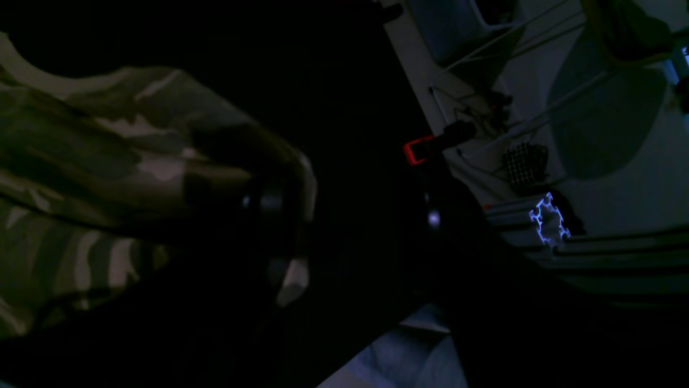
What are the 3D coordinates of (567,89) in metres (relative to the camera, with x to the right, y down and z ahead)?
(1.061, -0.502, 1.397)

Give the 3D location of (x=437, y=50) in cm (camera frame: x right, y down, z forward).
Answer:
(48.3, -74.8, 153.6)

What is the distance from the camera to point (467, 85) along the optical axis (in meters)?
1.747

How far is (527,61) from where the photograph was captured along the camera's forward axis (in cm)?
148.0

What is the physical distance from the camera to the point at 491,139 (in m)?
1.747

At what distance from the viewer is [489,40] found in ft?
4.521

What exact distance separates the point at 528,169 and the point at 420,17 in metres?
1.016

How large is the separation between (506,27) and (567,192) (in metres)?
0.914

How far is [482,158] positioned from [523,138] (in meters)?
0.244

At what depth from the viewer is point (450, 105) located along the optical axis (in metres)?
1.630

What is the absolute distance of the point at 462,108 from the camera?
1.681 m

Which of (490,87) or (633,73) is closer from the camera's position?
(633,73)

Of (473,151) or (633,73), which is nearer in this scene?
(633,73)

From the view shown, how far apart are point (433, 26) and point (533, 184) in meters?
1.024

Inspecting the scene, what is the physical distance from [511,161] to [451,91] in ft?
1.767

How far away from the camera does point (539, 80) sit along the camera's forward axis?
1.479 m

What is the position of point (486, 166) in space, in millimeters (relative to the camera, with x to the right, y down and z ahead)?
(804, -158, 1680)

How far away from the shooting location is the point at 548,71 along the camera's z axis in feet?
4.692

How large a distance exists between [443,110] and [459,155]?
0.844 ft

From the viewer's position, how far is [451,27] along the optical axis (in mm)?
1400
